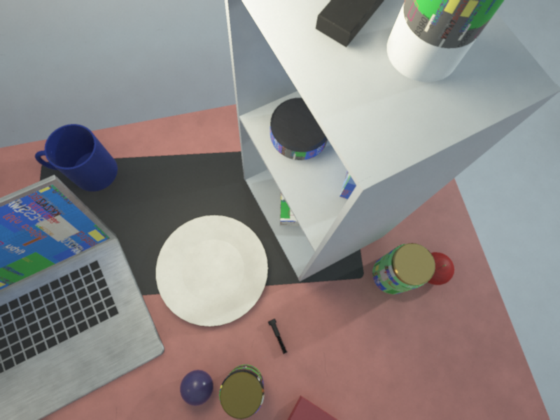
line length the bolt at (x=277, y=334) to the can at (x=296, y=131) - 38.5 cm
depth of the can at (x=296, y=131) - 54.8 cm
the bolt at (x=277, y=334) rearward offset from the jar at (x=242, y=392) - 16.0 cm
